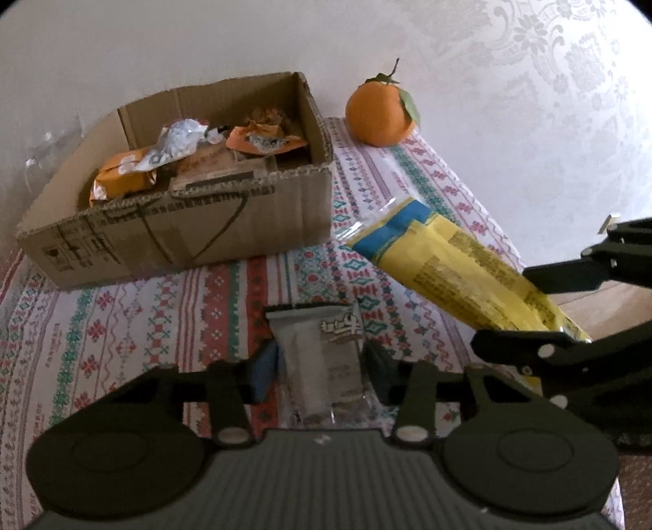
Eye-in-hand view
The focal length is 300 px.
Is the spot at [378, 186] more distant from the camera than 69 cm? No
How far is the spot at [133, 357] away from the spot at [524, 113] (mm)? 629 mm
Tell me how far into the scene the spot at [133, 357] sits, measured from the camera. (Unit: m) 0.164 m
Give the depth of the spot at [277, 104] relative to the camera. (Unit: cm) 34.4 cm
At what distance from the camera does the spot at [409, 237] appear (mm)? 158 mm
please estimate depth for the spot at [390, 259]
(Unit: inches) 5.9 in
